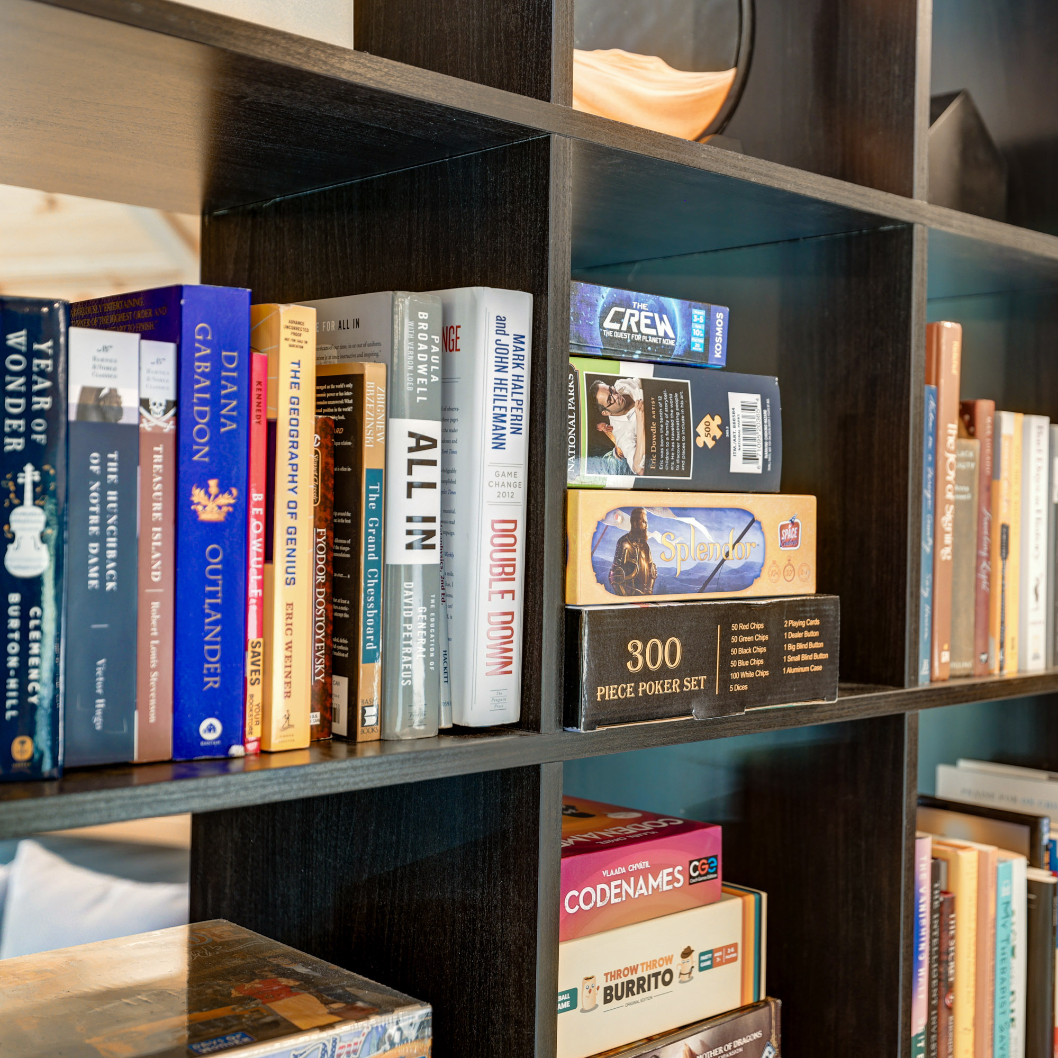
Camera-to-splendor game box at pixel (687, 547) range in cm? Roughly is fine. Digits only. 116
